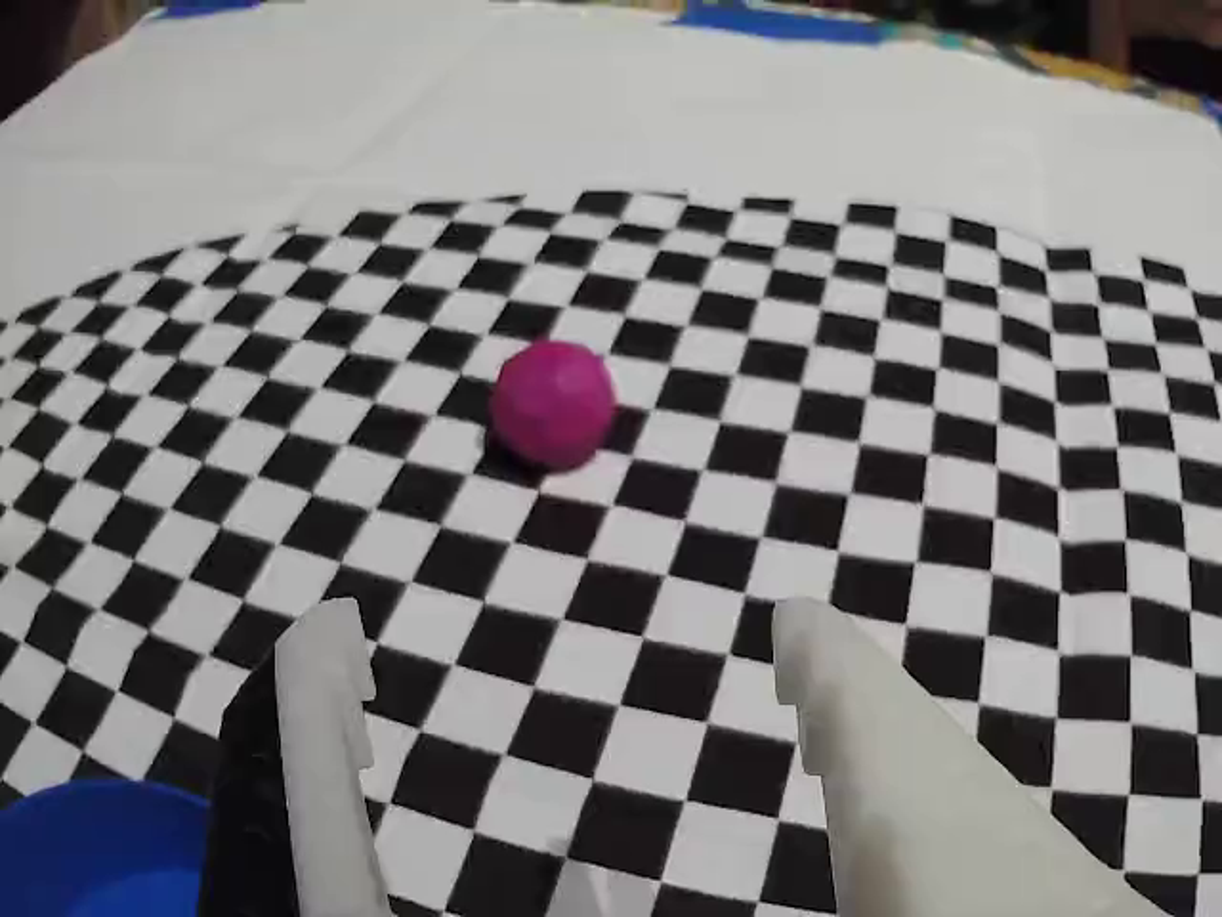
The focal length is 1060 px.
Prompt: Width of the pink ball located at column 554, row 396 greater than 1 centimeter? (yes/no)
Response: Yes.

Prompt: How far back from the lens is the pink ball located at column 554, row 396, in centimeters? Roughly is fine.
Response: 27 centimeters.

